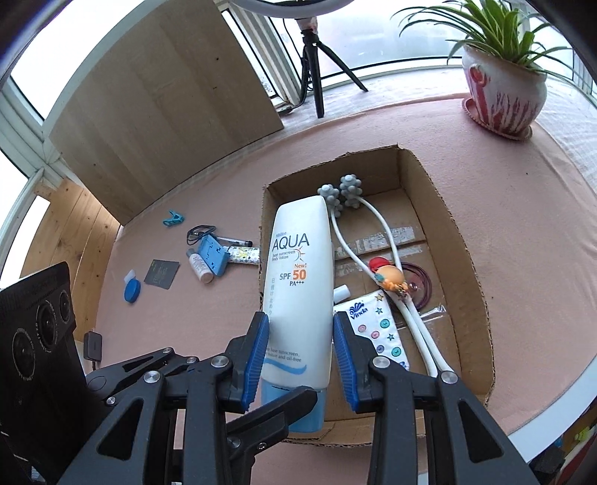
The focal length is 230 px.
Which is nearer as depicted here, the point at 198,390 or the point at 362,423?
the point at 198,390

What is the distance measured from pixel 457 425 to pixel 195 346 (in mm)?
303

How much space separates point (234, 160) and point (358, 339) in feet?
1.47

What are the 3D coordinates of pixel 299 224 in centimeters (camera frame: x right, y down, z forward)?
(0.0, -2.0, 13.4)

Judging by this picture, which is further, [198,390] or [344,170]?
[344,170]

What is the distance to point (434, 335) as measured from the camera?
174mm

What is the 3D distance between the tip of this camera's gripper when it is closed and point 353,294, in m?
0.11

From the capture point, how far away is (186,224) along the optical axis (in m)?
0.39

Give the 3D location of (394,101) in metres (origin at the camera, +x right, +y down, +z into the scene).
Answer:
(0.192, -0.320, 0.356)

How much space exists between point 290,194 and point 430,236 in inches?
6.51

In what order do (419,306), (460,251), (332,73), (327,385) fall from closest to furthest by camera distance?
(327,385)
(460,251)
(419,306)
(332,73)

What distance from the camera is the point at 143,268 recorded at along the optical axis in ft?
1.31

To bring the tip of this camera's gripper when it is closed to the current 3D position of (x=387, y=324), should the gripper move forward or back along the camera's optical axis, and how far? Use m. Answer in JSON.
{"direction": "forward", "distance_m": 0.040}

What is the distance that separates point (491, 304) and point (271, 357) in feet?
0.70

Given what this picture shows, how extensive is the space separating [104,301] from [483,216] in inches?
30.14

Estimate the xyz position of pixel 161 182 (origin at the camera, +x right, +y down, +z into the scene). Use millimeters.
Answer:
(-345, -191, 478)

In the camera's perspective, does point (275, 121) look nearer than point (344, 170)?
No

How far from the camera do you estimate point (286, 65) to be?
1.260 ft

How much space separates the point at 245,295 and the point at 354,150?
0.26 meters

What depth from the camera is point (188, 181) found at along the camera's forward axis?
479mm

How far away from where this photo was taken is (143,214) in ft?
1.68

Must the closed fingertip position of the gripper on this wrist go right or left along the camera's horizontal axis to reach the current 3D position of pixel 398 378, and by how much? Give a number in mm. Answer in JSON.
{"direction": "right", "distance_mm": 33}

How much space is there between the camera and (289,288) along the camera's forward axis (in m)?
0.12

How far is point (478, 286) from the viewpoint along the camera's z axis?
0.419 feet

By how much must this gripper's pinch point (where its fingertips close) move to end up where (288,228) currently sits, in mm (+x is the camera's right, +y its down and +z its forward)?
(-8, -55, 7)

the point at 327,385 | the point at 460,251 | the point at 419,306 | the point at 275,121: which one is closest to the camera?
the point at 327,385

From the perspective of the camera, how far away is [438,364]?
0.495 ft
